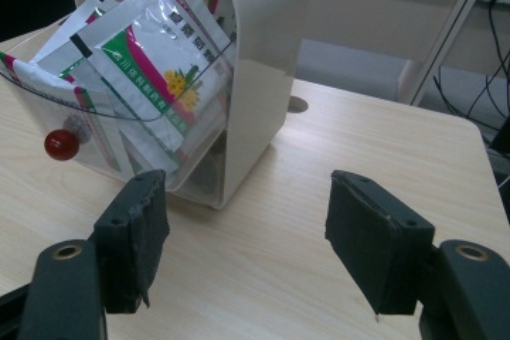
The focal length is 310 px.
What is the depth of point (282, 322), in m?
0.222
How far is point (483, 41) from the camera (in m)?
1.198
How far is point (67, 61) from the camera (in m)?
0.155
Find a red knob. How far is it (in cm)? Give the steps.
Location: (61, 143)
Edges: (49, 133), (73, 157)
Apparent size = √((73 − 49)² + (157 − 133)²) = 34 px
True size ≈ 1.7 cm
Depth = focal length × true size ÷ apparent size = 310 × 1.7 ÷ 34 = 15.5 cm
